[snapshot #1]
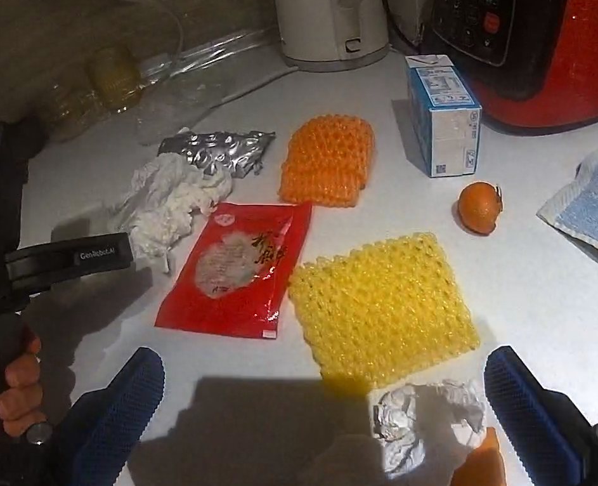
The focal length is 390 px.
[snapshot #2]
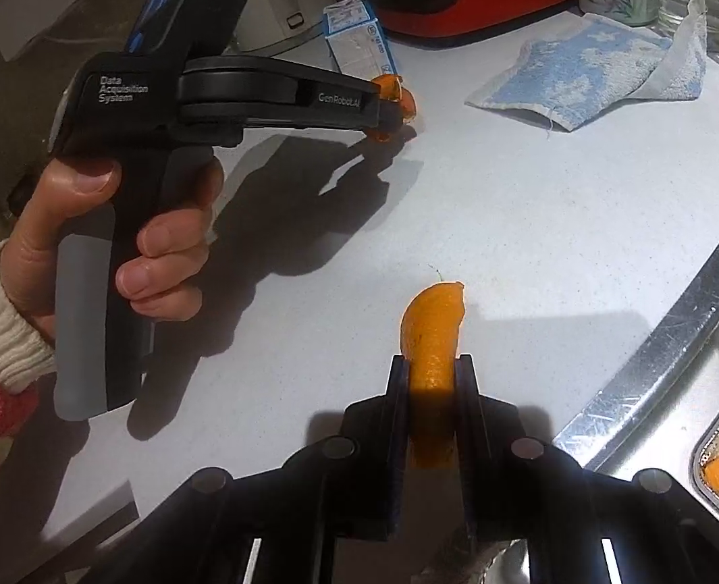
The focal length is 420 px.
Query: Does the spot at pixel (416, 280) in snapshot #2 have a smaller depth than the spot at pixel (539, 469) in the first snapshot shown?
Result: No.
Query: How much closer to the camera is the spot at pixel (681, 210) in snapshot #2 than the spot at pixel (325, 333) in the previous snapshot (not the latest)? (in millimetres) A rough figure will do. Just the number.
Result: 61
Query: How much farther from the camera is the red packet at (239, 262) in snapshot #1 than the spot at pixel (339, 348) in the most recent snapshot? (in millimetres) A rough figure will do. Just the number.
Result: 79
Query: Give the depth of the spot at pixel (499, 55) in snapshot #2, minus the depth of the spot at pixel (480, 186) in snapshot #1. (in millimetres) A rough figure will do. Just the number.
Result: 42
